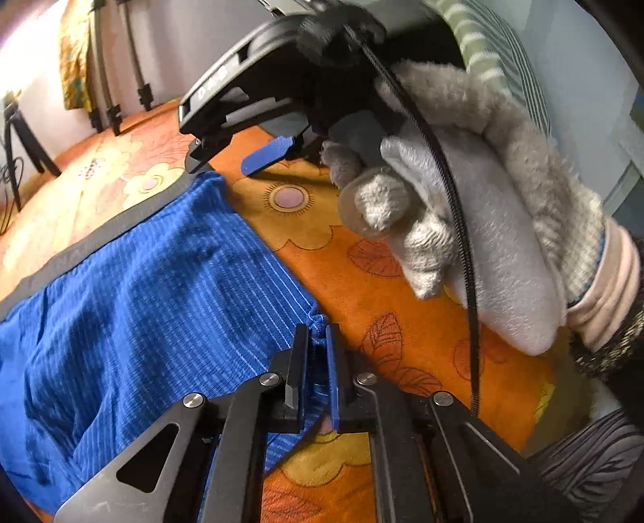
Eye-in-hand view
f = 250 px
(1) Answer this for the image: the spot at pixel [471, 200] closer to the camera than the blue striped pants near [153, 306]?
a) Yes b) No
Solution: a) Yes
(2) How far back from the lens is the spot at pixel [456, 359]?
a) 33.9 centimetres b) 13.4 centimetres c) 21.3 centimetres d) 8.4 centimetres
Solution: b) 13.4 centimetres
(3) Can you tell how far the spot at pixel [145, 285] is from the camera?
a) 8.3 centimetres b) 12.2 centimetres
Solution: b) 12.2 centimetres
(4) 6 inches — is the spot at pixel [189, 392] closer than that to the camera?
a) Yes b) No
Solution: a) Yes
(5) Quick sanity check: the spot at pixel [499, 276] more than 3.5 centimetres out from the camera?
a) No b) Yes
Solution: b) Yes
